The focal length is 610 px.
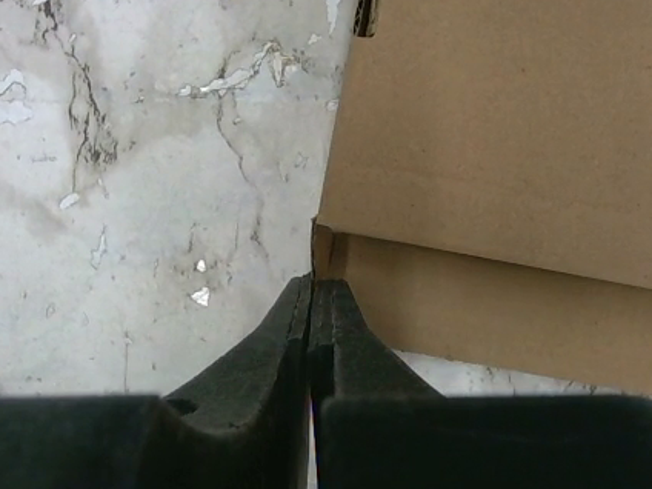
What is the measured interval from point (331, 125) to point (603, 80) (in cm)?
6.9

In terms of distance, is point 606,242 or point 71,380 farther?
point 71,380

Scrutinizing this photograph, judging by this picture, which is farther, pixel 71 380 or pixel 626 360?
pixel 71 380

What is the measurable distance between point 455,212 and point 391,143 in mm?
19

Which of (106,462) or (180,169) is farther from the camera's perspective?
(180,169)

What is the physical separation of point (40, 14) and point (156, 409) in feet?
0.521

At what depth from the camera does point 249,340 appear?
10.2 cm

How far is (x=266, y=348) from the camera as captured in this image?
0.098 m

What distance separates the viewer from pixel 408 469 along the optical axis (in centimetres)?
3.2

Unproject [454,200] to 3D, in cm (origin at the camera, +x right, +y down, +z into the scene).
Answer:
(2.6, -0.9, 12.3)

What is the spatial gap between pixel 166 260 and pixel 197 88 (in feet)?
0.157

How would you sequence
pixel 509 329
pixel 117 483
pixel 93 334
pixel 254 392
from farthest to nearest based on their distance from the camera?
pixel 93 334 > pixel 509 329 > pixel 254 392 > pixel 117 483

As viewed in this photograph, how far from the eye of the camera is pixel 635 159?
4.69 inches

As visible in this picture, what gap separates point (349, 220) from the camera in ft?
0.420

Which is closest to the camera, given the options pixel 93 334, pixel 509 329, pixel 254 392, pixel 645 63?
pixel 254 392

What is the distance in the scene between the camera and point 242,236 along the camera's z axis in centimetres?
16.6

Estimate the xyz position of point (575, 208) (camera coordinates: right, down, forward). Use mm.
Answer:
(51, -7, 121)

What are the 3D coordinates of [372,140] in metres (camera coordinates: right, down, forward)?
(0.010, -0.021, 0.124)

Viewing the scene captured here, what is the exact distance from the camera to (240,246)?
0.548 feet

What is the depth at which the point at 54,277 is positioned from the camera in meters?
0.172

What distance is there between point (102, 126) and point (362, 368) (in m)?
0.111

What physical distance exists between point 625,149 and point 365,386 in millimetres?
76

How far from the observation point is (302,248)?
166mm
